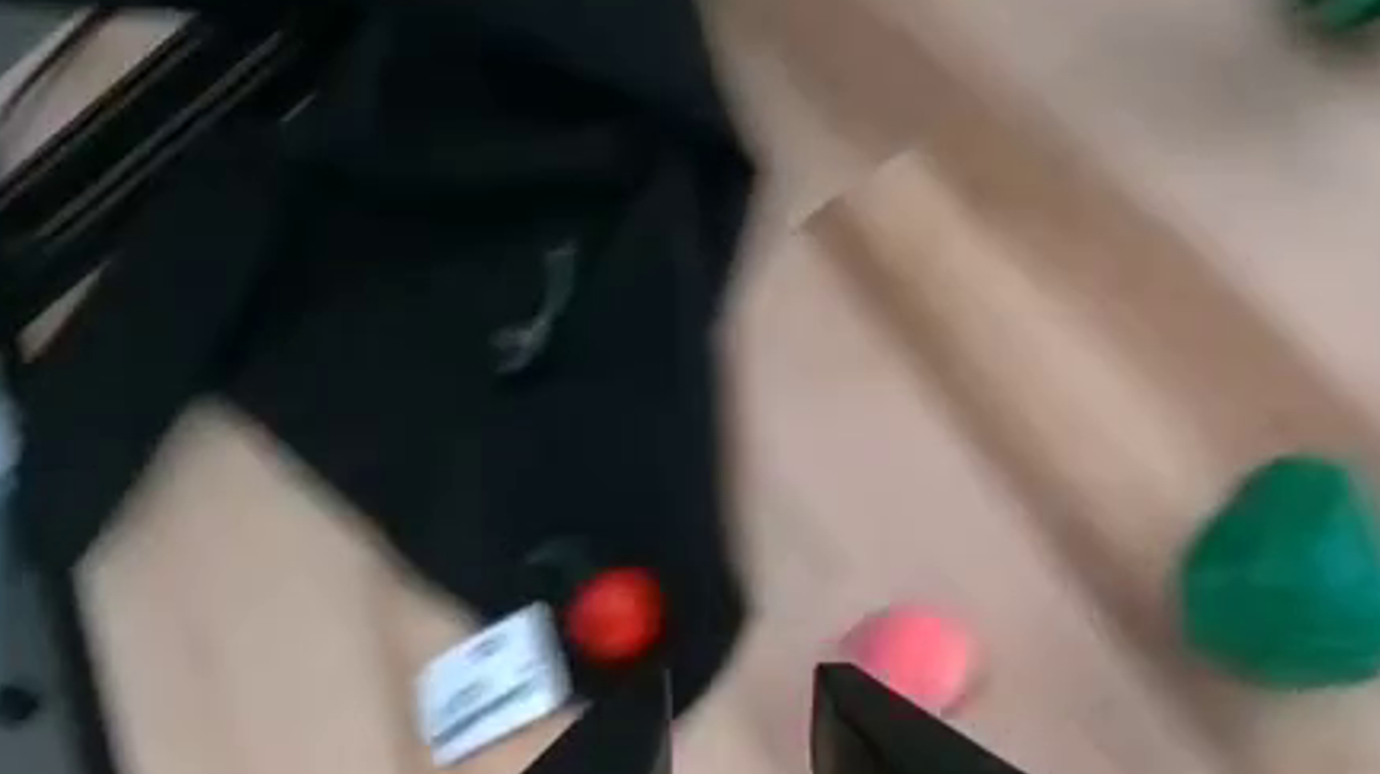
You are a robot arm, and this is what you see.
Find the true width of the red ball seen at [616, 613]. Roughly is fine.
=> about 0.03 m
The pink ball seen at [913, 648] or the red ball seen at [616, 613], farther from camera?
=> the red ball
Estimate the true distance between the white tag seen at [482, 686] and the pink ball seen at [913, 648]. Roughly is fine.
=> about 0.14 m
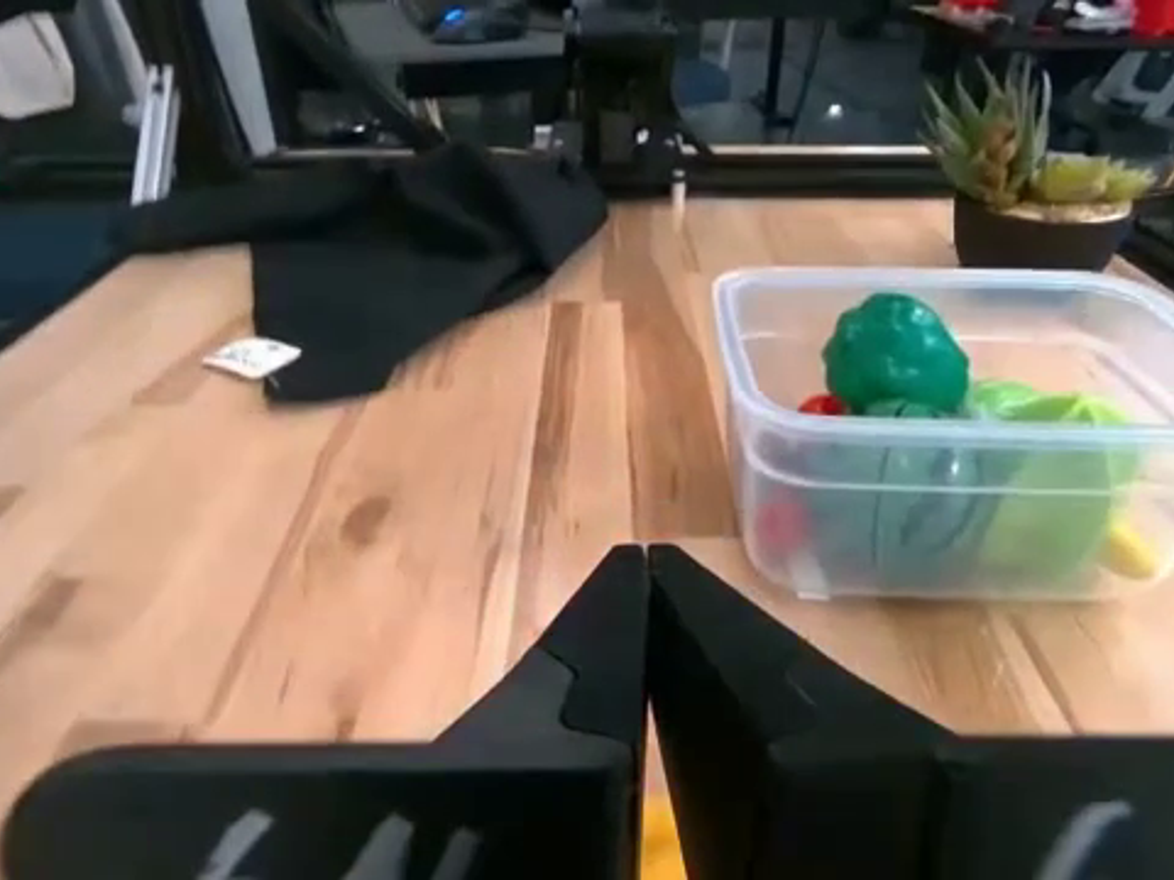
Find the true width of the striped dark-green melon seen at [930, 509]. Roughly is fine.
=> about 0.05 m
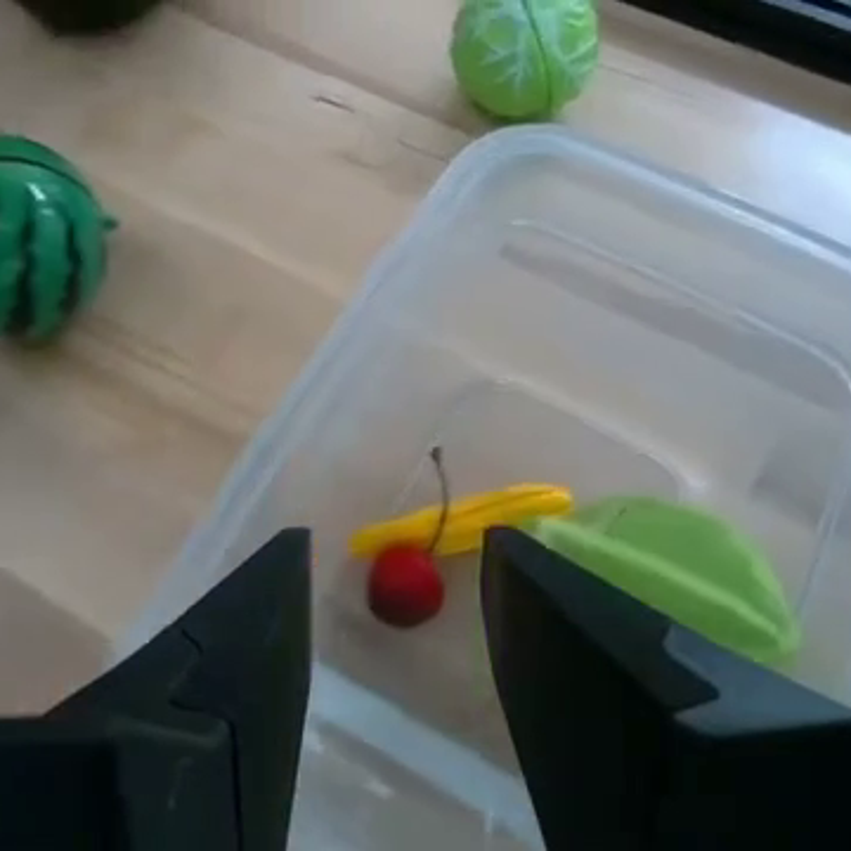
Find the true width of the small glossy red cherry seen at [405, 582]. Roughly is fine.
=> about 0.02 m
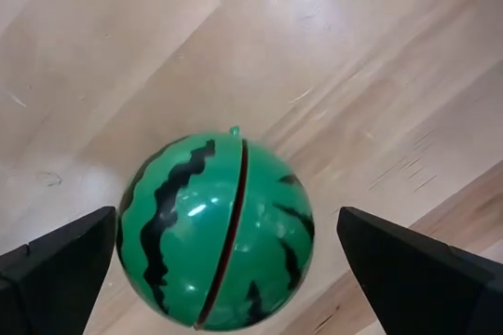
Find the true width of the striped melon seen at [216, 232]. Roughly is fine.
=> about 0.06 m
